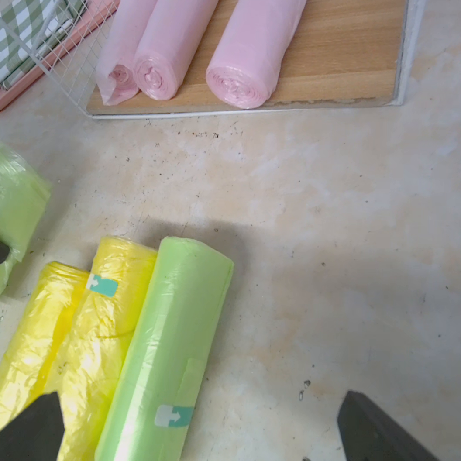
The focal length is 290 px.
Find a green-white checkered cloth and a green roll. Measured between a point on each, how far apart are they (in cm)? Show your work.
Green-white checkered cloth: at (23, 15), depth ≈ 45.8 cm
Green roll: at (149, 419), depth ≈ 15.5 cm
Offset across the image ≈ 47.9 cm
Depth offset = 45.8 - 15.5 = 30.3 cm
Total distance = √(offset across the image² + depth offset²) = √(47.9² + 30.3²) = 56.7 cm
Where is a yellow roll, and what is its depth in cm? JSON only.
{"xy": [44, 326], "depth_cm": 20.3}
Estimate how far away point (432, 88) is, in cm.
19.6
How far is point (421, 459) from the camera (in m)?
0.07
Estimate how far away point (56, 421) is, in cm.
9.0
